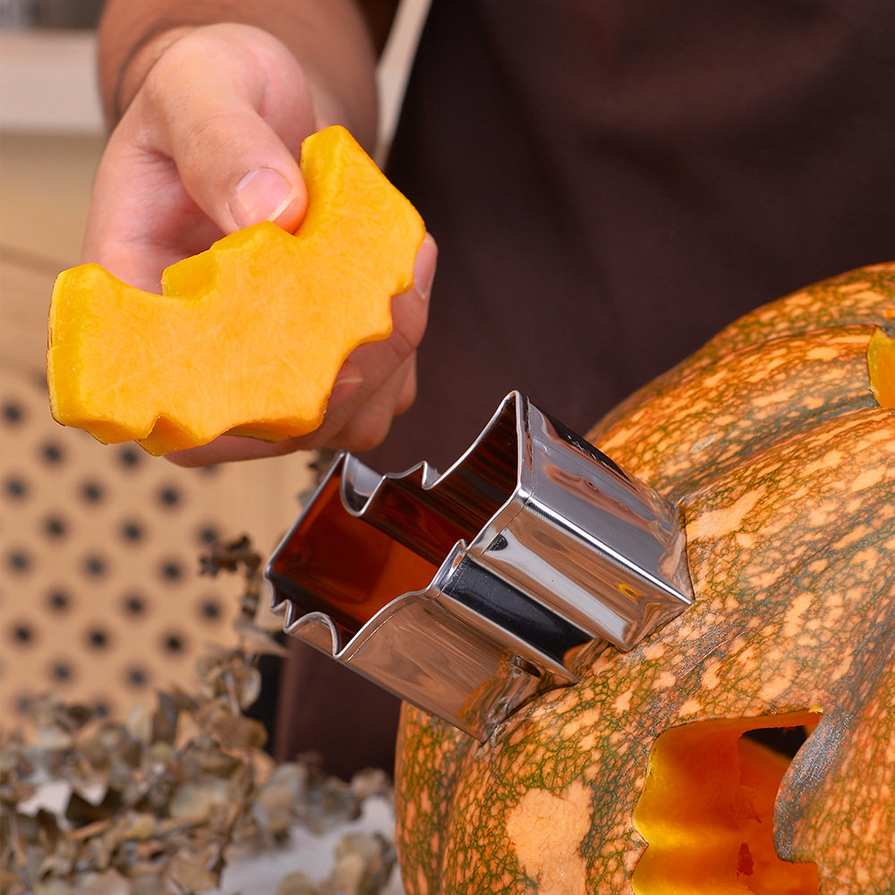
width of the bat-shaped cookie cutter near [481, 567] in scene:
9.3 cm
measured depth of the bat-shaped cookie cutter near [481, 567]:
34.0 cm
